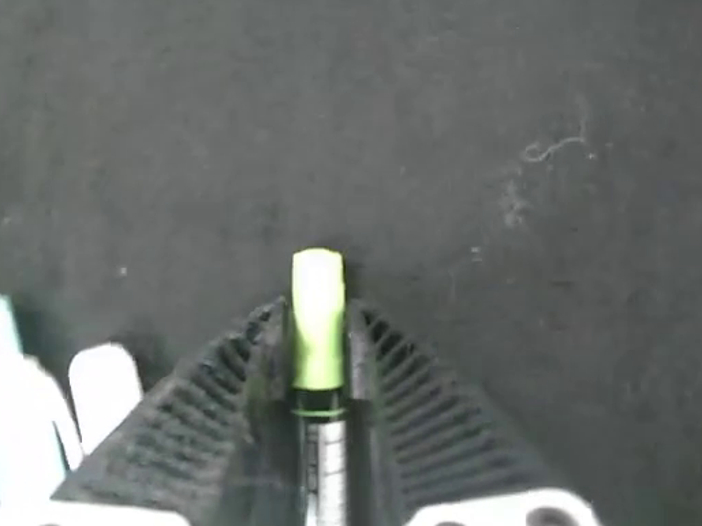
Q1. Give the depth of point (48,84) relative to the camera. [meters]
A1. I'd estimate 0.121 meters.

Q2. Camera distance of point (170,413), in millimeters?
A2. 96 millimeters, roughly.

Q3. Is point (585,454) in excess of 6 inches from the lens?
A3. no

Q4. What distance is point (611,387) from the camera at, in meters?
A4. 0.128 meters or so.

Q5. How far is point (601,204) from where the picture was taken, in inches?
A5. 5.0 inches, roughly.

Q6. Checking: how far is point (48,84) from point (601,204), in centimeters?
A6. Around 11.4 centimeters.

